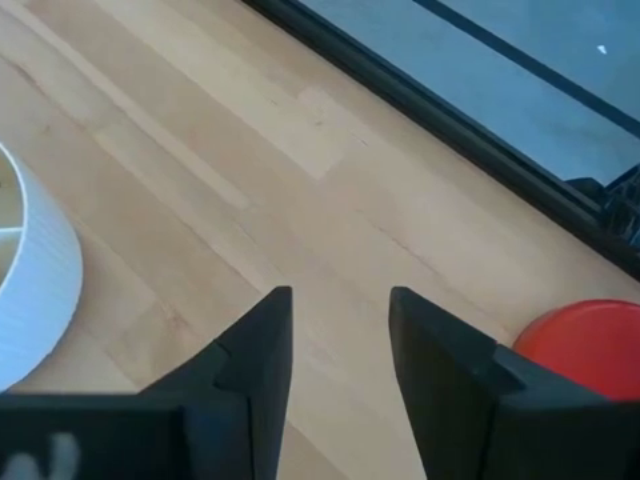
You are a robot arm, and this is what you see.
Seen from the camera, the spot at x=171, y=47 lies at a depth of 37.8 cm.
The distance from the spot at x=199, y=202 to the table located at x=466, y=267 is 20.5 cm.
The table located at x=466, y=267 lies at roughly 32.6 cm from the camera.
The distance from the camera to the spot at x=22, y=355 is 22.3 cm.
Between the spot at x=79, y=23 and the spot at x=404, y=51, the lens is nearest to the spot at x=79, y=23.
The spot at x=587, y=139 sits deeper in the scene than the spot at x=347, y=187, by 120.5 cm.
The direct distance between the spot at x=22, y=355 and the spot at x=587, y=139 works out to 176.8 cm.
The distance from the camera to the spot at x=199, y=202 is 32.1 cm.
